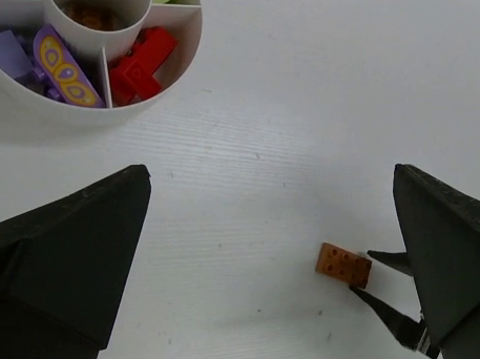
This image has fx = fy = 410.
> To measure how far the orange lego at (338, 264) is from the gripper, holding the tape's zero end at the gripper, which way would the tape run as seen from the camera, right or left?
Right
> Which edge of the image, right or left, should be trimmed inward to remove the orange lego at (338, 264) while keeping the red lego at (130, 78)?
Right
